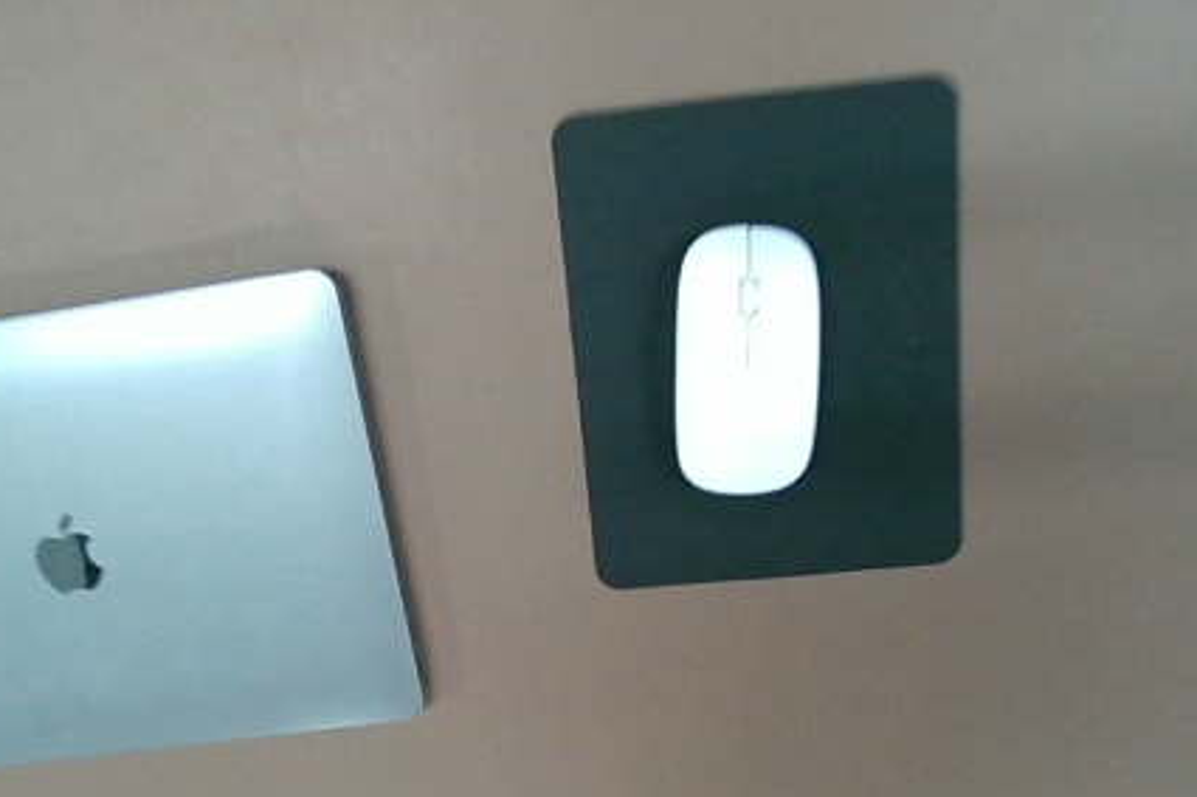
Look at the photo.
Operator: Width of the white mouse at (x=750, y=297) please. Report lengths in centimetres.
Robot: 5.7 centimetres
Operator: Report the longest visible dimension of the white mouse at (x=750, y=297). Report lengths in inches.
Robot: 4.4 inches
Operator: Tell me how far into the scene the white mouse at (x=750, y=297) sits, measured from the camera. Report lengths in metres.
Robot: 0.436 metres
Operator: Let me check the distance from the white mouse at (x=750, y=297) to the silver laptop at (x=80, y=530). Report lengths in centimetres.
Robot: 31.7 centimetres
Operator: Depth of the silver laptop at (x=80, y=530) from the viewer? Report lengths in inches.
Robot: 19.6 inches
